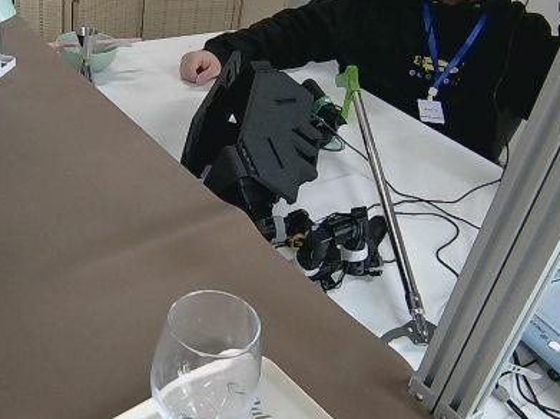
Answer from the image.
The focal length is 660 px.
Q: Which of point (307,135) or point (16,398) is the shorter distance from the camera?
[A] point (307,135)
[B] point (16,398)
A: B
Q: Say the depth of point (450,93).
[A] 43.6 inches
[B] 61.8 inches
A: B
Q: How far off is point (499,103) from whoever took this picture?
[A] 564.4 inches
[B] 269.9 inches
[C] 61.8 inches
[D] 129.1 inches
A: C
Q: Looking at this photo, what's the depth of point (257,2)?
[A] 43.2 inches
[B] 66.2 inches
[C] 101.6 inches
[D] 28.2 inches
A: C
Q: Please estimate how far point (499,103) lies from point (450,93).
[A] 6.7 inches
[B] 4.4 inches
A: B
Q: For this image, determine the depth of point (506,396).
[A] 33.2 inches
[B] 22.7 inches
[C] 15.5 inches
A: A
Q: So how far away from us is point (194,266) in this picture?
[A] 31.0 inches
[B] 53.1 inches
[C] 10.6 inches
[D] 18.1 inches
A: A
